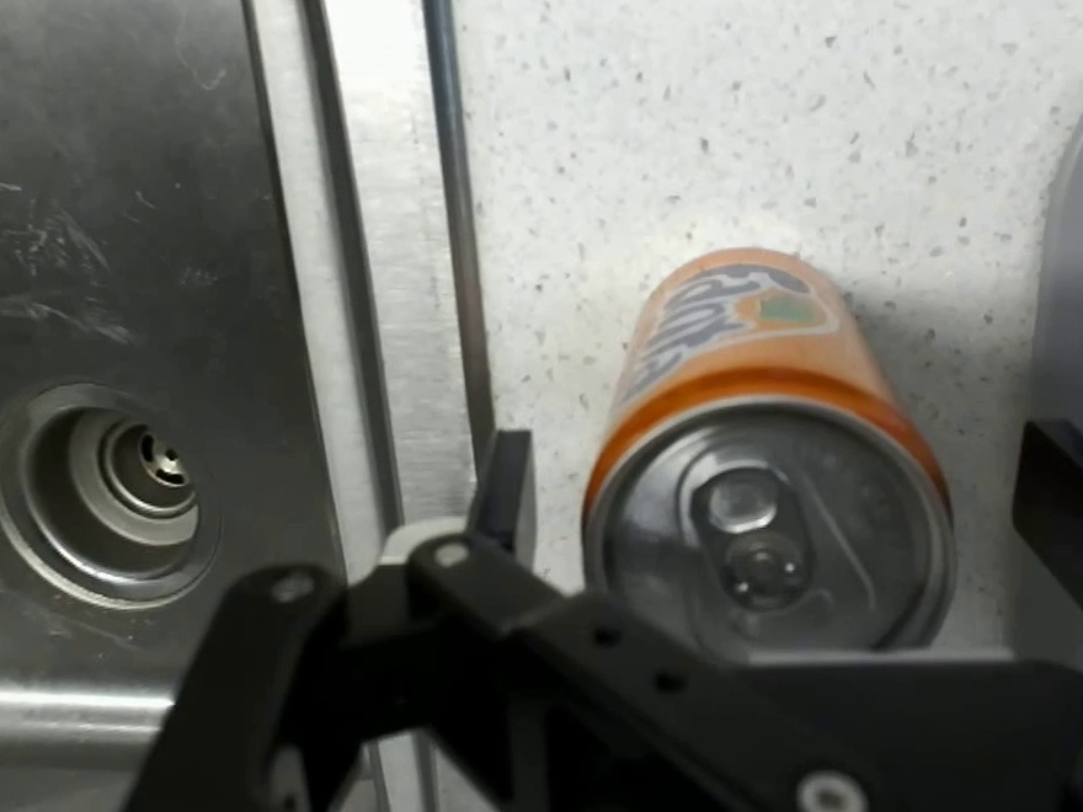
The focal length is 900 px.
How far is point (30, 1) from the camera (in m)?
0.351
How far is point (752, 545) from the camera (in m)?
0.131
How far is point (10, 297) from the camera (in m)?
0.397
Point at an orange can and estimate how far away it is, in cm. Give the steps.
Location: (766, 500)
Edges: (599, 454), (932, 454)
Apparent size = 932 - 599 = 333 px
Actual size: about 4.7 cm
Distance from the camera = focal length * actual size / apparent size = 900 * 4.7 / 333 = 12.7 cm
